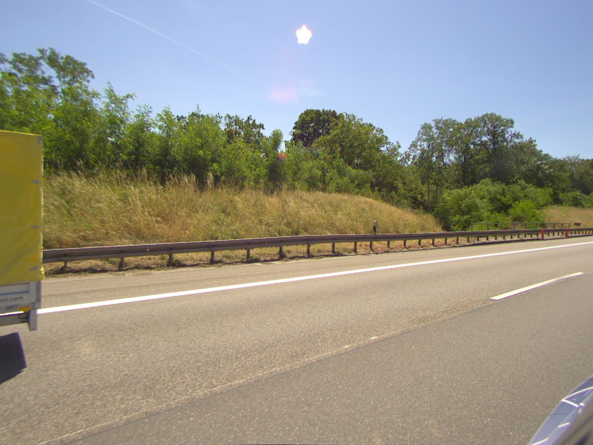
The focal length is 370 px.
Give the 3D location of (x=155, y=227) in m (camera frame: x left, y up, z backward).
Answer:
(4.86, -0.18, -12.45)

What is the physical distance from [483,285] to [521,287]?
2.29 ft

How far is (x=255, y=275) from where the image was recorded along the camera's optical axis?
9.19 metres

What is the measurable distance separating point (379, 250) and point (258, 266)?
288 inches

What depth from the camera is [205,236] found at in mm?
13074

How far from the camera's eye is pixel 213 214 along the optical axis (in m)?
14.3

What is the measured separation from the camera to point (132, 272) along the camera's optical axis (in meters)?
9.45

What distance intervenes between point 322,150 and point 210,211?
22.4 m

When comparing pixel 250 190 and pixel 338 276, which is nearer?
pixel 338 276

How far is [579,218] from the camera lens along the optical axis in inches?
1794

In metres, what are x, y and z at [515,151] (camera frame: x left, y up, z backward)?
(-37.08, 11.64, -64.33)

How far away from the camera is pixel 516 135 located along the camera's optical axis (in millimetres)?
67762

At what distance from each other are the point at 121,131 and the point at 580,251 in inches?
850

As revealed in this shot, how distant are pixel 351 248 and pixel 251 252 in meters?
4.83

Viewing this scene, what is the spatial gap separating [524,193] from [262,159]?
37.9 meters

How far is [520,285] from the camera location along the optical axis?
326 inches

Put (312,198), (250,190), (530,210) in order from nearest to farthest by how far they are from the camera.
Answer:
1. (250,190)
2. (312,198)
3. (530,210)

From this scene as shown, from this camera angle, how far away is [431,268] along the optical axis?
1090 centimetres

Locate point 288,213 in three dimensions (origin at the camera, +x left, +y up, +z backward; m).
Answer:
(0.39, 0.38, -16.82)

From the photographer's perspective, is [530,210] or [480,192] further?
[480,192]

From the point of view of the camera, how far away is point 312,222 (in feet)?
57.5

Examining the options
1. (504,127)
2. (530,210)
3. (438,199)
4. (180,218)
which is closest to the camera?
(180,218)

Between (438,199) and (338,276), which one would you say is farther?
(438,199)
